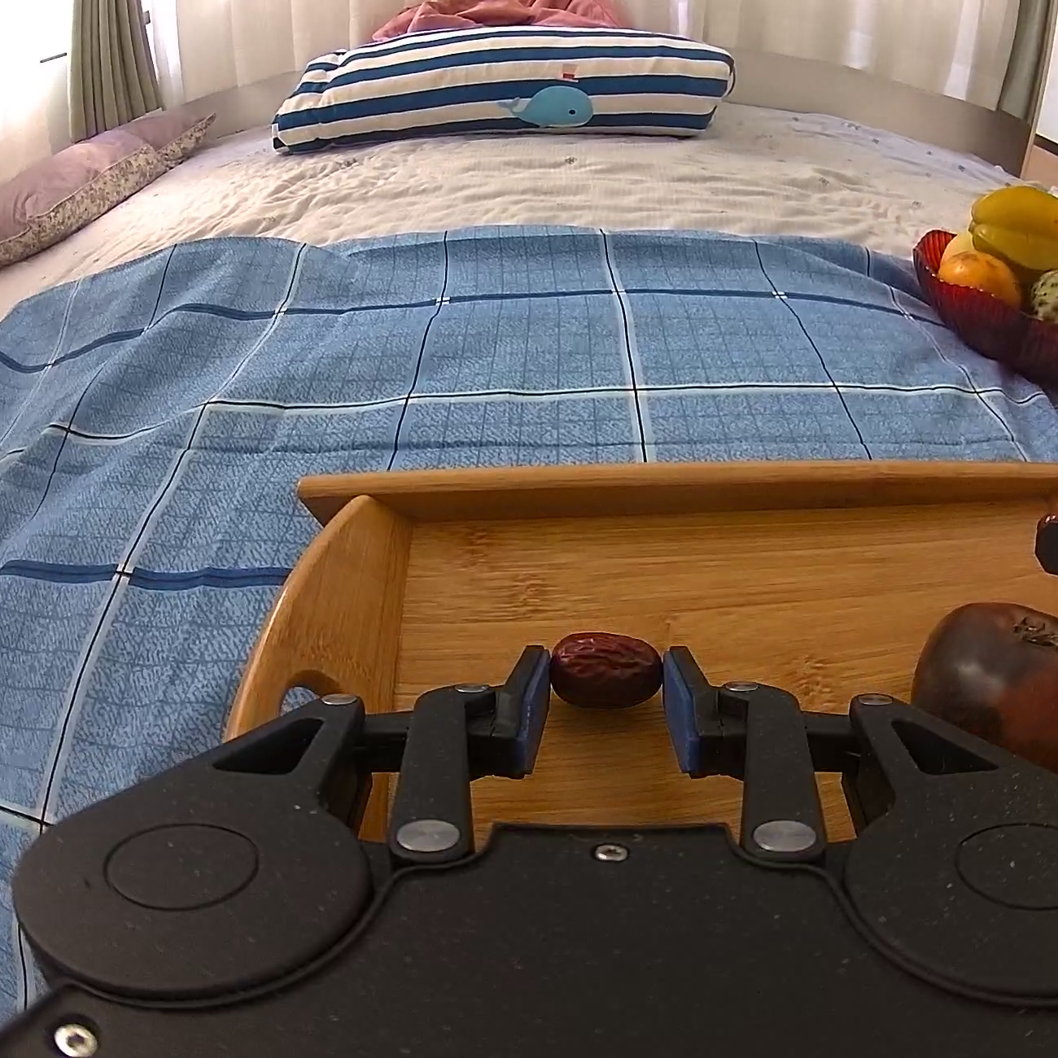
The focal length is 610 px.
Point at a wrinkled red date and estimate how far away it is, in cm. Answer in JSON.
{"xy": [604, 671], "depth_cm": 15.2}
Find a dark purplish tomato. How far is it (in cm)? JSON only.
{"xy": [1012, 684], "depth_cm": 12.9}
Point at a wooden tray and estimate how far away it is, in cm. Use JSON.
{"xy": [352, 587], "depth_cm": 18.0}
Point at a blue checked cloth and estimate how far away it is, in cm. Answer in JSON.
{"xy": [531, 349], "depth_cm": 31.4}
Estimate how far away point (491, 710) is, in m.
0.104
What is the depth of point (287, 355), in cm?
29.4
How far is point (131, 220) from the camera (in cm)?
63.7
